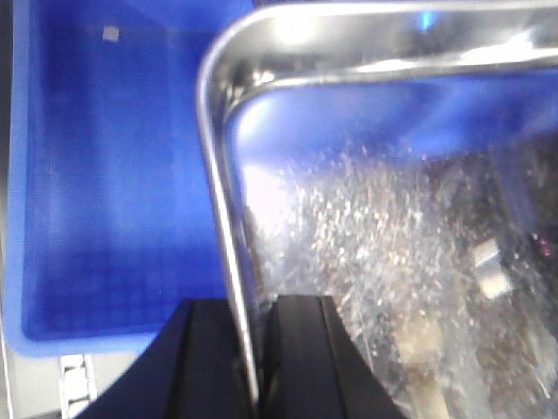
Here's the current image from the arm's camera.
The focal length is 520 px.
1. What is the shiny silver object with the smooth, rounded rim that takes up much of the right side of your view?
A metal tray or pan
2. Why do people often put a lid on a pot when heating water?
A lid traps heat and steam, so the water boils sooner.
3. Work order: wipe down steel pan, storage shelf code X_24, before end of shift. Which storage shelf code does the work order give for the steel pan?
X_24
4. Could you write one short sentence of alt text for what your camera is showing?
A close-up of a shiny metal container next to a blue one, with dark gripper fingers at the bottom edge.
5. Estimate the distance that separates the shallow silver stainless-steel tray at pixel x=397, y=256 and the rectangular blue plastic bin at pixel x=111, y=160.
Around 529 millimetres.
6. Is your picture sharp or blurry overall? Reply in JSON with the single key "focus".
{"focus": "blurry"}
